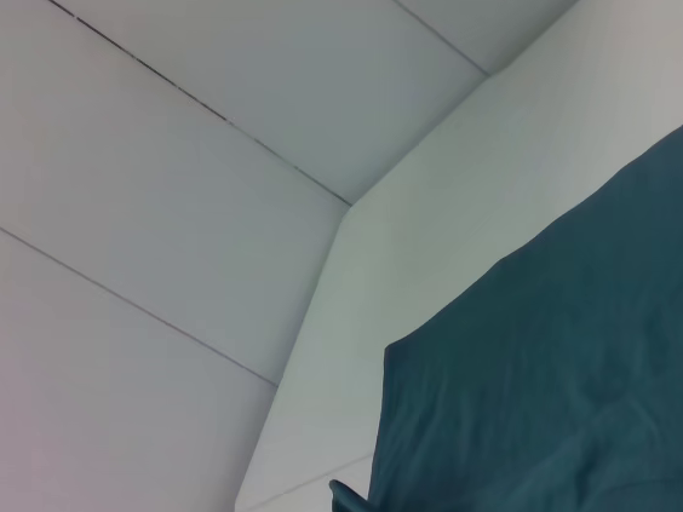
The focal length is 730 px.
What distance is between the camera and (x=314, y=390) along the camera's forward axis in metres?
0.96

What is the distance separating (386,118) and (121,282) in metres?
0.48

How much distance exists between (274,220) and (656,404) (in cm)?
87.8

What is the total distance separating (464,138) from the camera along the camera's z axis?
1011 millimetres

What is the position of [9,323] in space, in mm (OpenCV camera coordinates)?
(-433, 89, 970)

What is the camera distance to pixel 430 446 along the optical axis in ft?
2.05

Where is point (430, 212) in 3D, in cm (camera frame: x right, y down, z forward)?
(11.7, -5.7, 96.1)

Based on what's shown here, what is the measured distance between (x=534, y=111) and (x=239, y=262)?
0.54 m

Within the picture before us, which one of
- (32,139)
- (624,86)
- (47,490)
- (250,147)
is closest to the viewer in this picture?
(624,86)

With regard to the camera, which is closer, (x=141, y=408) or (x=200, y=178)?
(x=141, y=408)

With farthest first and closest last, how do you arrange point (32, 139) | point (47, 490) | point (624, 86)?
point (32, 139) → point (47, 490) → point (624, 86)

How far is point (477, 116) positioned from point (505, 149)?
16.7 cm

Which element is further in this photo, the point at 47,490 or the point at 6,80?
the point at 6,80

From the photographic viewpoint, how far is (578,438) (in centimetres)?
47.2

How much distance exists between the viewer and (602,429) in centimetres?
45.8

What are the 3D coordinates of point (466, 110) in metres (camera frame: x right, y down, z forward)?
(0.183, -0.213, 1.076)

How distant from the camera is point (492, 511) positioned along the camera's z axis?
0.51 meters

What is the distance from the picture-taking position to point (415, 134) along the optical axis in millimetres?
1177

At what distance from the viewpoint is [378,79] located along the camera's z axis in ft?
3.65

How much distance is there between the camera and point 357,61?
109.2 centimetres

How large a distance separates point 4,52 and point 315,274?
0.58 m

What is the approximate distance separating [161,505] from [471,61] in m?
0.73
